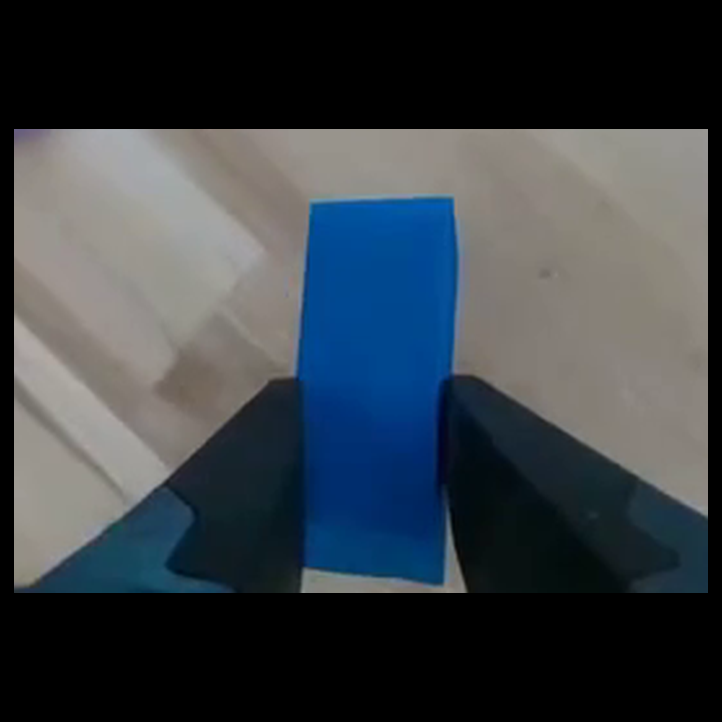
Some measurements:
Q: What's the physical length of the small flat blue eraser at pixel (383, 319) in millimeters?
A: 47 millimetres.
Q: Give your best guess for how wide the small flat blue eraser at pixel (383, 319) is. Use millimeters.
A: 17 millimetres.
